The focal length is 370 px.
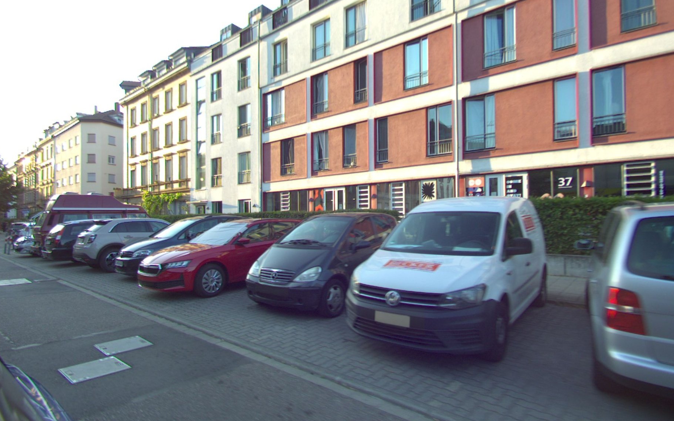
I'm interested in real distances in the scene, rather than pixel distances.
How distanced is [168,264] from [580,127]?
1487 cm

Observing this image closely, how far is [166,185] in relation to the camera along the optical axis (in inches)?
1438

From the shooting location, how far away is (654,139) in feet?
41.6

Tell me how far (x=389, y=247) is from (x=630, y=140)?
1303 centimetres

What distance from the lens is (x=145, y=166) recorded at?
1559 inches

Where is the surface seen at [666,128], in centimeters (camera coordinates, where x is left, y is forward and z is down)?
(-1102, 1249, -267)

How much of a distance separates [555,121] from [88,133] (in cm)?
6171

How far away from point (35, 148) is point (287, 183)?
7869cm

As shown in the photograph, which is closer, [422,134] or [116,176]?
[422,134]

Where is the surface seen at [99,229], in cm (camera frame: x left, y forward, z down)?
(738, 1131, 58)

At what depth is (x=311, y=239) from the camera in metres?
6.22

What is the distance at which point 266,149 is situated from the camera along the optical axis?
2623cm

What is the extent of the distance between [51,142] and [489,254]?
82.3 m

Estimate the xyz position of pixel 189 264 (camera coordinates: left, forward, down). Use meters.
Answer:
(2.73, 6.76, 0.97)

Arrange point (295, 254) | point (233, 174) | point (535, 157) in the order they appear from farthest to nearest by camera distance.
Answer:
point (233, 174) > point (535, 157) > point (295, 254)

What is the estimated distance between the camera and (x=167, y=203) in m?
36.2

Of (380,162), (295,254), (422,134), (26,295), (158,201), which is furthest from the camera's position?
(158,201)

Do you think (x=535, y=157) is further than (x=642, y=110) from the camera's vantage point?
Yes

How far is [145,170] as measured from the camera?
39549 millimetres

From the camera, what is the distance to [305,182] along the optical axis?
23.7 metres

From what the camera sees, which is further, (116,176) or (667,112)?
(116,176)

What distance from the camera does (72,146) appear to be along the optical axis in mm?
57557

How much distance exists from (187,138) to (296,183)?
15356mm
